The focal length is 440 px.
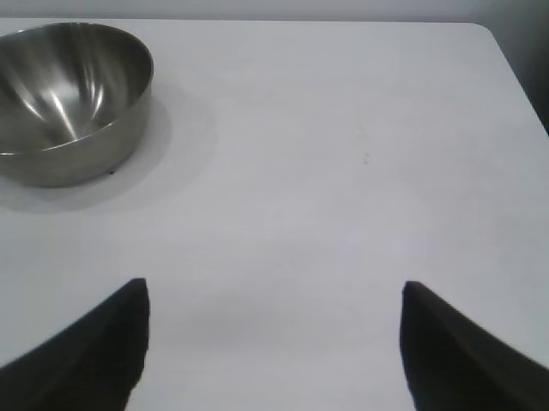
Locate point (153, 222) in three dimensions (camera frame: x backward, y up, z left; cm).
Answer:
(-40.0, -2.4, 11.3)

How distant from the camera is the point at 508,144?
46.3 centimetres

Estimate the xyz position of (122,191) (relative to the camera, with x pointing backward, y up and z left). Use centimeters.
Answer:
(-42.4, 0.4, 14.9)

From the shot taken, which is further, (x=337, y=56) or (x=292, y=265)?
(x=337, y=56)

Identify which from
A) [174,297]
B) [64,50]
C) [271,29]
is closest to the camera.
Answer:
[174,297]

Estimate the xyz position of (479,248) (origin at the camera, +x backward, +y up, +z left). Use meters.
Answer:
(-0.381, -0.045, -0.173)

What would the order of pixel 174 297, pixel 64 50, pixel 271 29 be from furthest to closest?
1. pixel 271 29
2. pixel 64 50
3. pixel 174 297

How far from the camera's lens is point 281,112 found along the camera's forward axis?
0.499 meters

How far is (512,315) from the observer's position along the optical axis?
0.342 meters

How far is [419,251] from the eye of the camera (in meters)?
0.379

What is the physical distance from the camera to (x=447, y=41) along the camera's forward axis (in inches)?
23.23

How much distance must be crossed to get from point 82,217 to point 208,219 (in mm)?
114

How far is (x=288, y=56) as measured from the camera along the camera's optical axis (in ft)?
1.872

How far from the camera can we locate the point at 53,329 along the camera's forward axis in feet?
1.098

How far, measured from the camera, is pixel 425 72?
546 mm

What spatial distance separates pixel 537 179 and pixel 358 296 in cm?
22.5

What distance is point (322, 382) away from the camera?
310 mm

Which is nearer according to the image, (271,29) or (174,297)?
(174,297)

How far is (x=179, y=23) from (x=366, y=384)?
1.735ft

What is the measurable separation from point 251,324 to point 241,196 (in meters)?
0.128

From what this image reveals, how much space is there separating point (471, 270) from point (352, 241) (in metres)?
0.099

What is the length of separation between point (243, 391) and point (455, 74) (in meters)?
0.442
